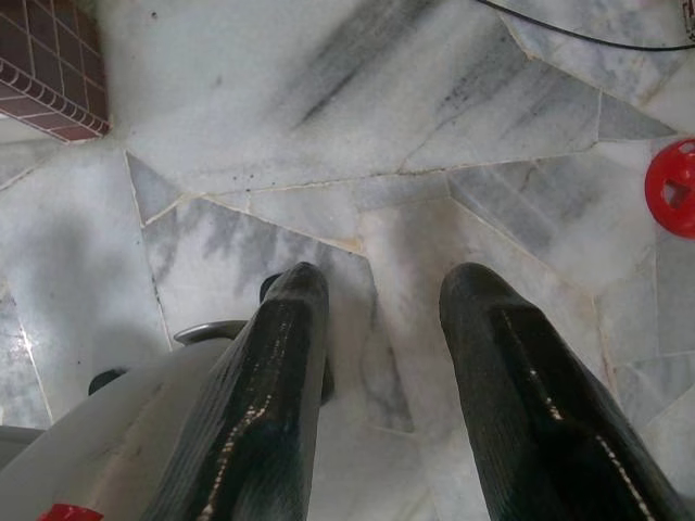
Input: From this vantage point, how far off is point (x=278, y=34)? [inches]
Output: 26.3 in
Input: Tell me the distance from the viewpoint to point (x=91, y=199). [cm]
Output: 65.4 cm
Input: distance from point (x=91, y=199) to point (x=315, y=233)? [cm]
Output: 34.0 cm
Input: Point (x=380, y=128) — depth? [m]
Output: 0.668 m
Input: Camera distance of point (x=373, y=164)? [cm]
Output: 66.7 cm
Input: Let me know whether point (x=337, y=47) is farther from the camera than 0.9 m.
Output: no
